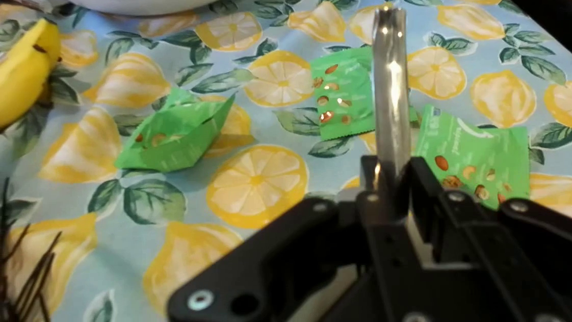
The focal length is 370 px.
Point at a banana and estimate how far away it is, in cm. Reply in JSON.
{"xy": [28, 62], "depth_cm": 30.8}
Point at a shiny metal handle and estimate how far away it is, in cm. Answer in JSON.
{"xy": [388, 47], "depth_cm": 15.9}
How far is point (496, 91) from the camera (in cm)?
37.3
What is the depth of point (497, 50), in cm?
41.9
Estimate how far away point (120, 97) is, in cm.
33.3
